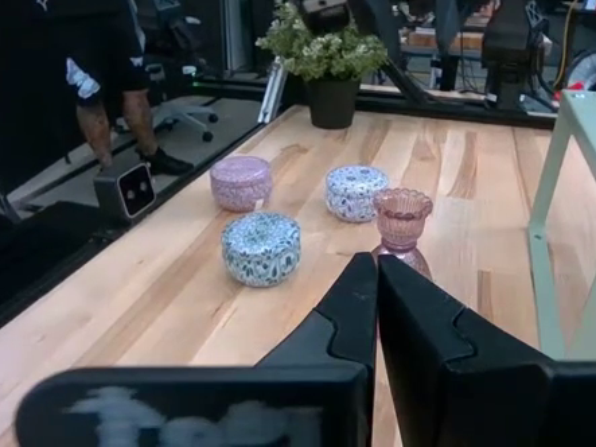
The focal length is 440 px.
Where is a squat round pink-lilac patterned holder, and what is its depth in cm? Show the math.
Pixel: (241, 178)
Edge pixels: (211, 187), (270, 181)
Span in the image = sqrt((270 - 211)^2 + (187 - 181)^2) = 59 px
Physical span: about 5.8 cm
Distance from the camera = focal length * physical span / span in the image = 440 * 5.8 / 59 = 43.3 cm
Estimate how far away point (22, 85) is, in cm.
235.3
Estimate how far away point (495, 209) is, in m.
0.468
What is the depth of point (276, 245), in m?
0.333
